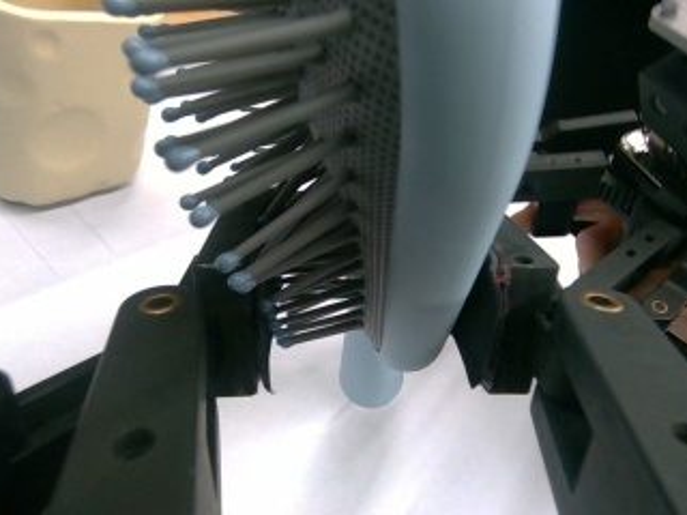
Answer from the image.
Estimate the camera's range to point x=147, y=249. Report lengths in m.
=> Looks like 0.260m.
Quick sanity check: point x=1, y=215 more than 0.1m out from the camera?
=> Yes.
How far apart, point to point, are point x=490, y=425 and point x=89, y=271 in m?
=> The distance is about 0.245m.
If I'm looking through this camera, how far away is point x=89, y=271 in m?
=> Roughly 0.236m from the viewpoint.
